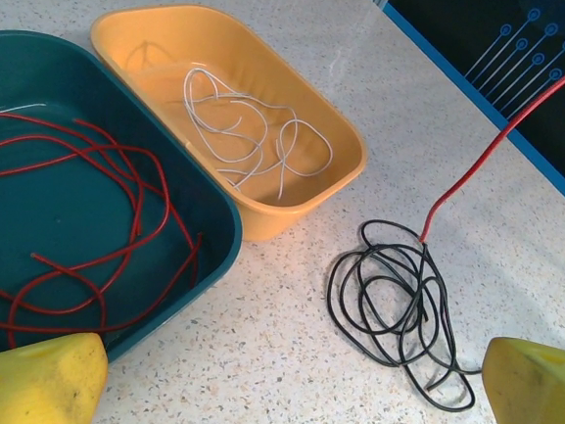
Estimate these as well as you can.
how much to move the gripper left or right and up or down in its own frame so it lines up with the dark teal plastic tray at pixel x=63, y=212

left by 0.171 metres, down by 0.051 metres

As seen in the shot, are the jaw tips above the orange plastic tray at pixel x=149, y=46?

no

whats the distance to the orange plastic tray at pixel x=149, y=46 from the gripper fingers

0.371 metres

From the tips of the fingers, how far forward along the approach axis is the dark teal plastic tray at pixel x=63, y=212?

0.181 metres

